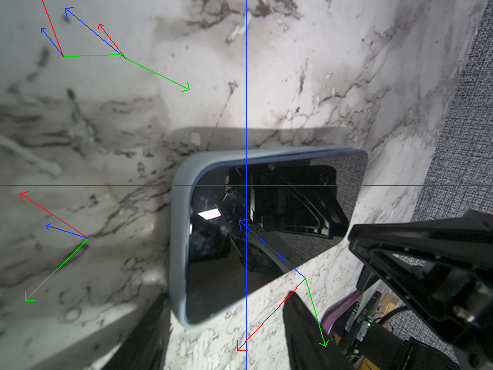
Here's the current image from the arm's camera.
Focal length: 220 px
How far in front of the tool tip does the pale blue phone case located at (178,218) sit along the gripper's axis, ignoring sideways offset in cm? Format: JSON {"estimate_cm": 0.7}
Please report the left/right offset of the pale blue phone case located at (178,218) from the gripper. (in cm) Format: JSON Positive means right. {"right_cm": -1.7}
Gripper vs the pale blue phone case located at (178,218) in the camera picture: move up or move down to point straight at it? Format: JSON {"estimate": "up"}
